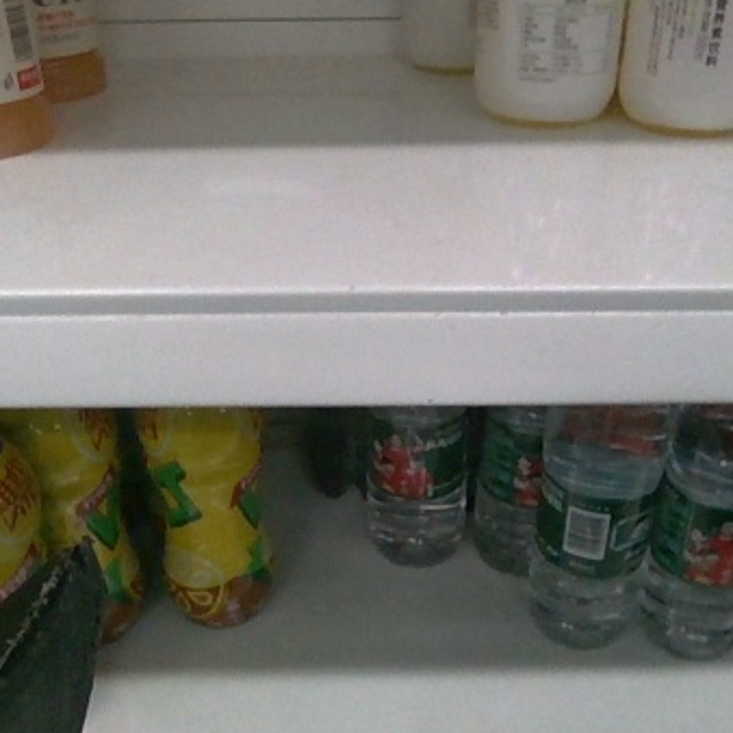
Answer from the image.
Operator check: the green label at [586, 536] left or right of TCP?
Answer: Right.
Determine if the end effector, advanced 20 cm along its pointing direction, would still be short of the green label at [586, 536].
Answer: Yes.
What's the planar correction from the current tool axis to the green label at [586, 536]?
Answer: 10.6 cm right and 23.7 cm down.
